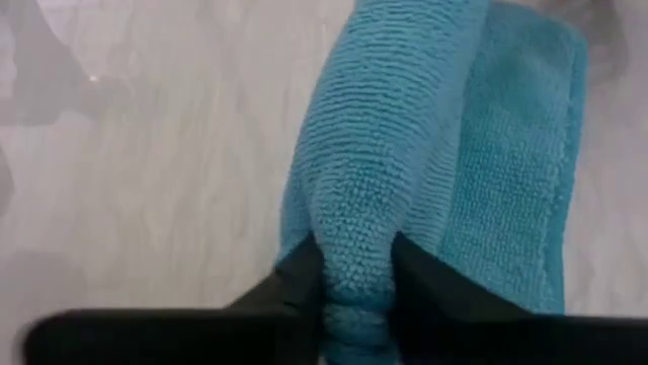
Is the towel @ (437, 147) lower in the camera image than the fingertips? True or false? false
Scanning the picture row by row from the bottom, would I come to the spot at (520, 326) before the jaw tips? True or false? true
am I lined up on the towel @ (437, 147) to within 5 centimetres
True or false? true
